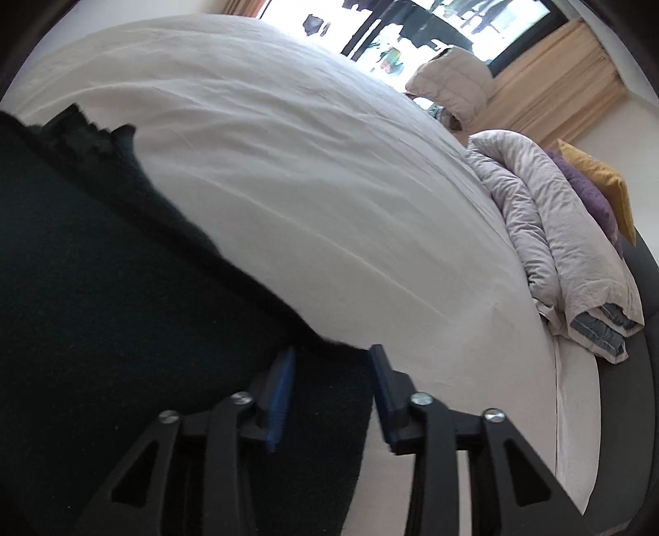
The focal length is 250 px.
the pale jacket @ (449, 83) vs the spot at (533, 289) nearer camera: the spot at (533, 289)
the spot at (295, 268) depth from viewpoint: 14.0cm
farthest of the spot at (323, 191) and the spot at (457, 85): the spot at (457, 85)
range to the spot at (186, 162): 12.7cm
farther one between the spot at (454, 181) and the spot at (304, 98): the spot at (454, 181)
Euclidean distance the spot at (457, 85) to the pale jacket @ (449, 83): 5.8cm
